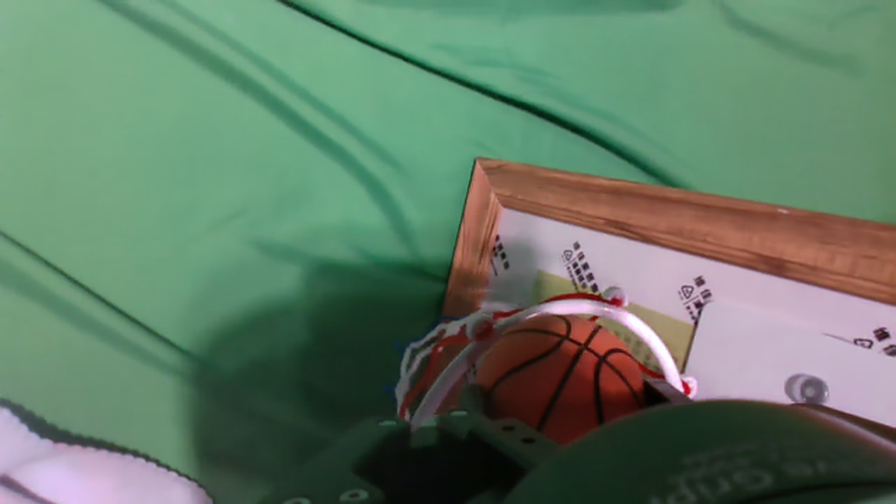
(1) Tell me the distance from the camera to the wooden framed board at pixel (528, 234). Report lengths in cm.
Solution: Roughly 40.1 centimeters
